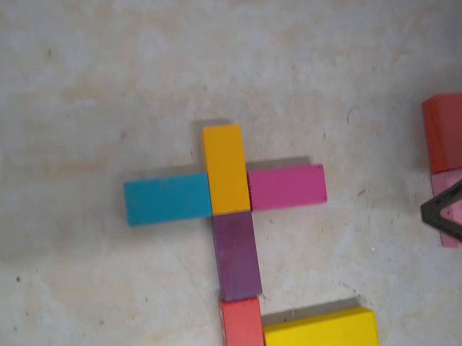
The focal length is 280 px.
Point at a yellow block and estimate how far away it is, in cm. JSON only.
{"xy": [323, 339], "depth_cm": 21.0}
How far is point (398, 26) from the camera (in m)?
0.248
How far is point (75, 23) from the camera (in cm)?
21.0
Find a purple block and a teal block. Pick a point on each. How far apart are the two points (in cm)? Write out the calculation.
Purple block: at (234, 233), depth ≈ 20.6 cm
Teal block: at (175, 198), depth ≈ 20.0 cm
Gap in the image plane ≈ 4.8 cm
Depth gap = 20.6 − 20.0 = 0.6 cm
Straight-line distance = √(gap in the image plane² + depth gap²) = √(4.8² + 0.6²) = 4.8 cm
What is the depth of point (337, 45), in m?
0.239
